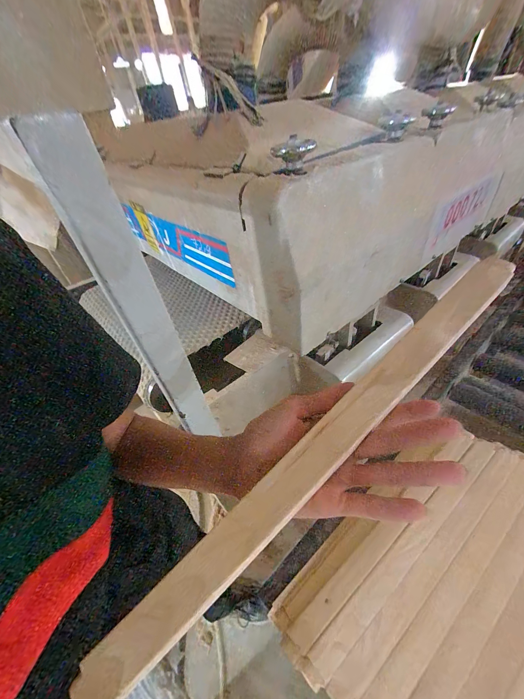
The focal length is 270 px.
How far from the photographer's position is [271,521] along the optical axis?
6.48 inches

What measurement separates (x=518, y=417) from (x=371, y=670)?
680mm

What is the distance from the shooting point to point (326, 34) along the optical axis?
837 millimetres

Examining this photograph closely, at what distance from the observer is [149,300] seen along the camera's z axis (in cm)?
33.5

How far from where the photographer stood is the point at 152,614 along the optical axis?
154 mm

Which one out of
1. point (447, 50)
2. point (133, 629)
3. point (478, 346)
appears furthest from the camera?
point (447, 50)

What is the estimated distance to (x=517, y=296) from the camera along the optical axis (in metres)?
0.944

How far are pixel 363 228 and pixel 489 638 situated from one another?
58.3 centimetres

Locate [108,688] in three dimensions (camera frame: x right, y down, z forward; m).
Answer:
(-0.085, 0.189, 0.142)

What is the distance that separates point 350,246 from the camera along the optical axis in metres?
0.464

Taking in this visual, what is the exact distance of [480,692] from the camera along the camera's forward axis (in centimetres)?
25.2

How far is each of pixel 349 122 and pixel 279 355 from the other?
51.8cm

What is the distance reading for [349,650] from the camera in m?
0.281

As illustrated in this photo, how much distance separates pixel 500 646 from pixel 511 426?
0.539 meters

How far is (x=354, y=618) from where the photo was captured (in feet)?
0.987

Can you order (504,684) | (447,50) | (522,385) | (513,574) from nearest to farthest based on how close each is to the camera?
(504,684)
(513,574)
(522,385)
(447,50)

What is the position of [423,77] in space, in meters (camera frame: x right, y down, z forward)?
(0.656, -1.084, 1.136)

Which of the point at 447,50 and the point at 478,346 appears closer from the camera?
the point at 478,346

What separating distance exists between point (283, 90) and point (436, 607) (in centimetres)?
152.8

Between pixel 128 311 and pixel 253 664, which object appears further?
pixel 253 664

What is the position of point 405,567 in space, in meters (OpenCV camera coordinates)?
(0.192, 0.293, 0.331)

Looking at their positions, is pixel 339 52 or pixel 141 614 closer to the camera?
pixel 141 614

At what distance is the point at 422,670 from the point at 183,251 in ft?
2.757
